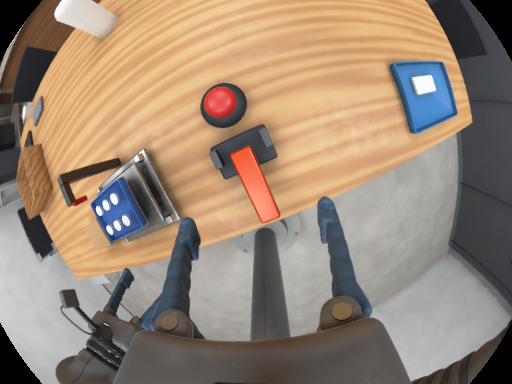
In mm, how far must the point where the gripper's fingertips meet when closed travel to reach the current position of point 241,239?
1178

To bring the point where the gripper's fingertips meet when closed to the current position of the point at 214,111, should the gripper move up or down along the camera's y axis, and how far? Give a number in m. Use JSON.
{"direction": "up", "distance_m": 0.192}

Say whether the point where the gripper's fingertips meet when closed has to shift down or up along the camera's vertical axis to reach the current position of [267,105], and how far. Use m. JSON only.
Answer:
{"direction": "up", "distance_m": 0.228}

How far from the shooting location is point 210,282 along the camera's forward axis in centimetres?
152.5

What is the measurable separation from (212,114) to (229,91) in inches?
2.32

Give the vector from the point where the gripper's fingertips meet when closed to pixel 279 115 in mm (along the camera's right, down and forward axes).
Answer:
(54, -205, 194)

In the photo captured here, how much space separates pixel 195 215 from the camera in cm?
45.0

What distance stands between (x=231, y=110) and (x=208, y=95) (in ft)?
0.19

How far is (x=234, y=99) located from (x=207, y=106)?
5.7 cm

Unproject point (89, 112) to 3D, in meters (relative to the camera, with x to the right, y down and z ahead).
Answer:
(-0.567, -0.271, 0.347)

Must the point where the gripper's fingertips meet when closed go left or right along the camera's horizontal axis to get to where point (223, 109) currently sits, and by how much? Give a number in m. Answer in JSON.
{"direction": "left", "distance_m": 0.065}

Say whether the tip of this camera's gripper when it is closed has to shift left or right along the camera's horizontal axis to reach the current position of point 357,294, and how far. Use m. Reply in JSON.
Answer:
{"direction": "right", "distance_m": 0.047}

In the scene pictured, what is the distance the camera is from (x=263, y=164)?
40.5 cm

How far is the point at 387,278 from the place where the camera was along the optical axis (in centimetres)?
155.6

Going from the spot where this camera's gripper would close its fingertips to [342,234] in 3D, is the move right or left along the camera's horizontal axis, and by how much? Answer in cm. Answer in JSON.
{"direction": "right", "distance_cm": 6.0}

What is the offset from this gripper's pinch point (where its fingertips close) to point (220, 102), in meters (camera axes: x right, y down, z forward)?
(-0.071, -0.208, 0.134)

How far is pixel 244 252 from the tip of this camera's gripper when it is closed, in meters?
1.25

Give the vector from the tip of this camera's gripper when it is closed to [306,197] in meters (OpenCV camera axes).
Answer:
(0.129, -0.016, 0.255)

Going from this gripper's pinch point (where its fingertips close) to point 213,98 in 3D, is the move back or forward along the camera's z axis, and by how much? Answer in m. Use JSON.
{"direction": "forward", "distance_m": 0.132}

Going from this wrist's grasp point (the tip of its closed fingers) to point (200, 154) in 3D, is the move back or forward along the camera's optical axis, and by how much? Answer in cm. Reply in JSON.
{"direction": "forward", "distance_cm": 22.5}
